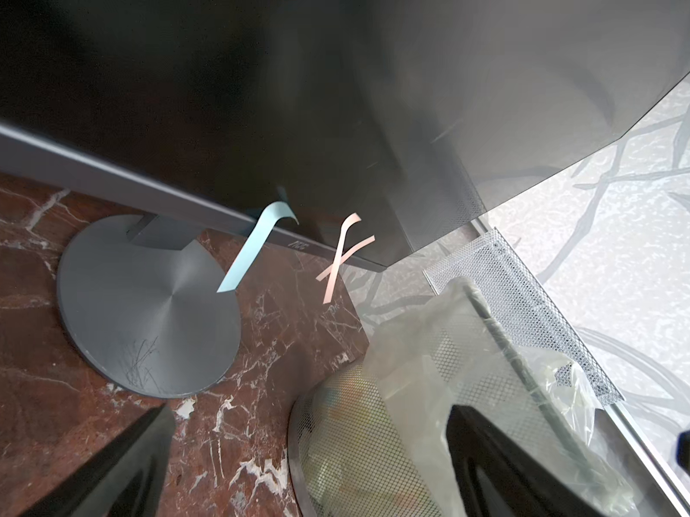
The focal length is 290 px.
Shift the hand to face the blue sticky note: how much over and up or down?
A: 1.9 centimetres left, 3.2 centimetres up B: 1.9 centimetres left, 3.2 centimetres down
Answer: A
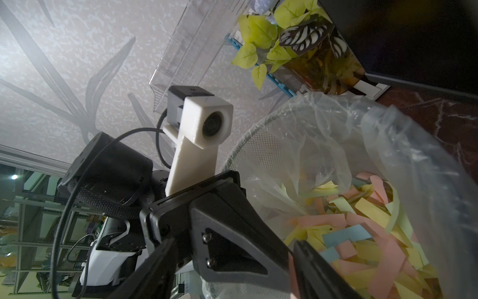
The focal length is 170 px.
Shift the hand to face the pink sticky note at pixel (381,283): how much over and up or down?
A: 19.2 centimetres left, 15.5 centimetres up B: 19.2 centimetres right, 15.5 centimetres up C: 19.2 centimetres left, 15.5 centimetres down D: 19.2 centimetres right, 15.5 centimetres down
Answer: D
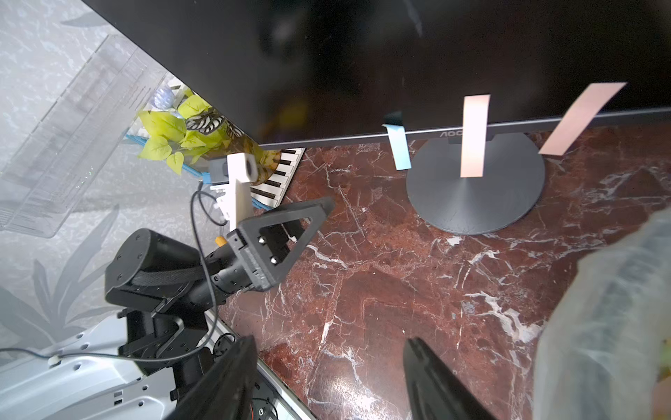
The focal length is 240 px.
Shift the hand to face the blue sticky note at pixel (397,132): how much over and up or down?
A: 8.0 centimetres left, 4.1 centimetres down B: 8.0 centimetres right, 4.1 centimetres down C: 8.0 centimetres left, 4.1 centimetres up D: 8.0 centimetres right, 4.1 centimetres up
Answer: D
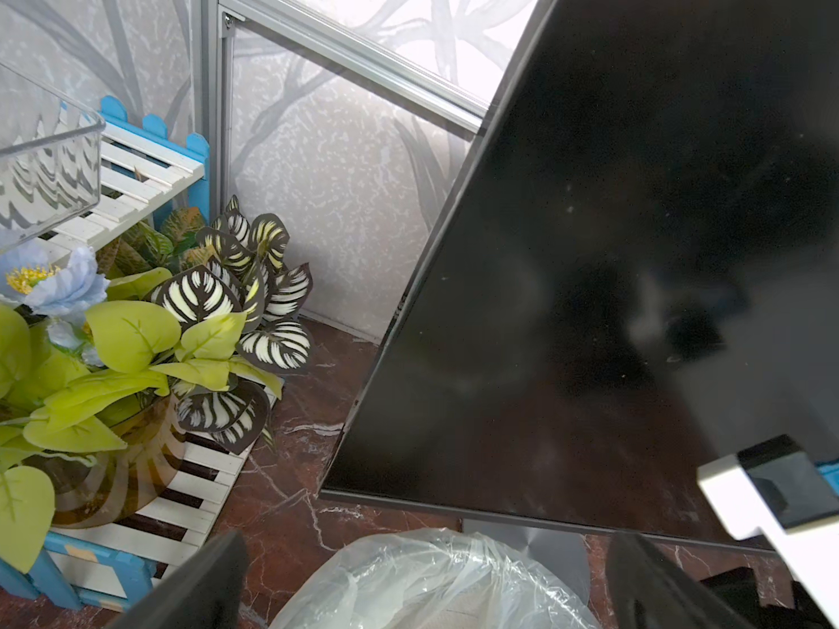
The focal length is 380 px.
Shift the hand to face the plastic-lined bin at pixel (26,173): how much over and up or down?
A: 19.1 centimetres left, 7.2 centimetres up B: 19.1 centimetres left, 7.2 centimetres down C: 19.1 centimetres right, 7.2 centimetres down D: 19.1 centimetres right, 7.2 centimetres up
Answer: A
